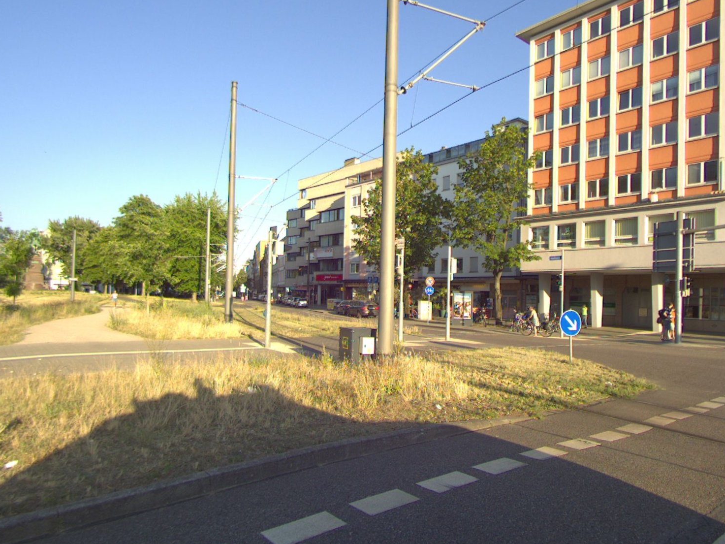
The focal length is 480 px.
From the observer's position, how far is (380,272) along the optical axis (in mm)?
9135

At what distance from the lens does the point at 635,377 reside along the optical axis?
878 centimetres

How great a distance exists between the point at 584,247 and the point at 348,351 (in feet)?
101

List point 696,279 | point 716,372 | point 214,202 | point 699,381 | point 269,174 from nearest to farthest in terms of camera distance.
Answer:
point 699,381
point 716,372
point 269,174
point 696,279
point 214,202

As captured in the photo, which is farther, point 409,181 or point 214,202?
point 214,202

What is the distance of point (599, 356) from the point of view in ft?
36.8

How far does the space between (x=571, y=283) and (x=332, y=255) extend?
41954mm

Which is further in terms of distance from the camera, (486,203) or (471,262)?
(471,262)

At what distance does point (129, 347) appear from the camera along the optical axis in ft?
34.9

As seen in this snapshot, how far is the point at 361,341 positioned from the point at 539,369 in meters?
3.42

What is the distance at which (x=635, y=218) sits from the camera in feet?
108

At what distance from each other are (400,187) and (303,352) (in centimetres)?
3276

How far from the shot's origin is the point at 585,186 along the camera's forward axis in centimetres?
3718

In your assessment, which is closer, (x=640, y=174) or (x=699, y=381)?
(x=699, y=381)

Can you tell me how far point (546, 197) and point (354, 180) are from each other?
32.3 m

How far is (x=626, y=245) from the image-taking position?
33.3m

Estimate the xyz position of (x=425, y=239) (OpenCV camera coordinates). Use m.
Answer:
(5.84, -2.90, 44.97)

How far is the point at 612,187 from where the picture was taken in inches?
1366

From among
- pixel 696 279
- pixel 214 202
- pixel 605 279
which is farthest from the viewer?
pixel 214 202

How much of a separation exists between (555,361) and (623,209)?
27.4 m

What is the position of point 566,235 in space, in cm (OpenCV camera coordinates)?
(1507, -257, 3652)

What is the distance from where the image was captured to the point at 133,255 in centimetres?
2387

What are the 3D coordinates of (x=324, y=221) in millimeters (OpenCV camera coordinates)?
(-6295, -7953, 79971)
